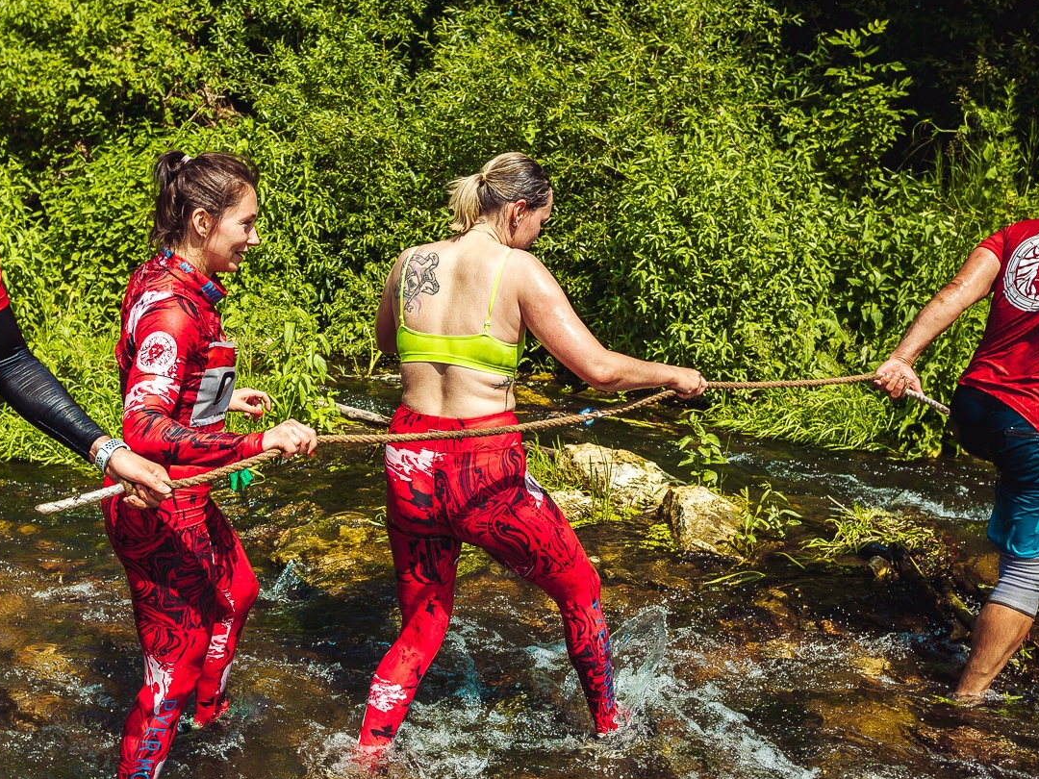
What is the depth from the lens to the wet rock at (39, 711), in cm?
446.1
